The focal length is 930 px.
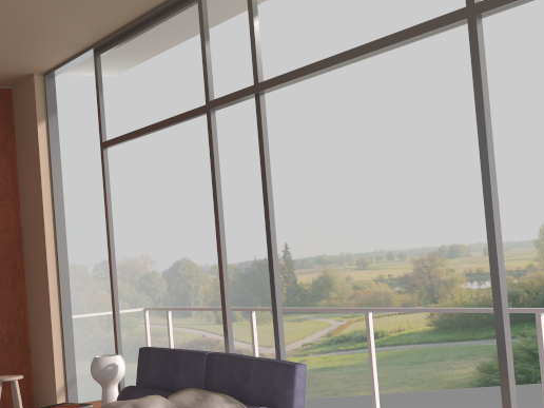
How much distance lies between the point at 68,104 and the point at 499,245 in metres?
22.7

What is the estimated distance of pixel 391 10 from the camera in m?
24.7

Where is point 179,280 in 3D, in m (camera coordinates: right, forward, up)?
(-2.46, 24.89, -2.05)

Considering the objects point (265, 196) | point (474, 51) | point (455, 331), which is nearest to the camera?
point (474, 51)

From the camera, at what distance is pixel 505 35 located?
2432 centimetres

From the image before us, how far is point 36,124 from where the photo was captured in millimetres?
7944

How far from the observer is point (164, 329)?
979 inches

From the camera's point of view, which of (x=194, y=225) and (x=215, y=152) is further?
(x=194, y=225)

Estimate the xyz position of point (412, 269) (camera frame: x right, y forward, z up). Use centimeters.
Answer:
(366, 2428, -170)

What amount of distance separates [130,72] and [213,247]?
525 cm

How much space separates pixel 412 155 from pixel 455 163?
1.13 m

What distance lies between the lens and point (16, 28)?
6483mm

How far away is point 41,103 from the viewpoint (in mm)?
7961

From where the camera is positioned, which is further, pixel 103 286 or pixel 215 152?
pixel 103 286

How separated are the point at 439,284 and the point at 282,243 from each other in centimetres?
422

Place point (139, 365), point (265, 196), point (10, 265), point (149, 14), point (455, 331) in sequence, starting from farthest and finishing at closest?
1. point (455, 331)
2. point (10, 265)
3. point (149, 14)
4. point (139, 365)
5. point (265, 196)

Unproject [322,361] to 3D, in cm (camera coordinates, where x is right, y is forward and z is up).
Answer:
(131, 2440, -411)

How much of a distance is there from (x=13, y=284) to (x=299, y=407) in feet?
15.2

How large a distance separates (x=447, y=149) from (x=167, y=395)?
65.9ft

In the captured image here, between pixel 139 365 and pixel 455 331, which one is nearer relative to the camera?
pixel 139 365

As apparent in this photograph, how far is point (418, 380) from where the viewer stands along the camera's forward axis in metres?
24.1

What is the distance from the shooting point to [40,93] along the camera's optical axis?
7.96 meters

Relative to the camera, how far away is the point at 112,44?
22.8ft
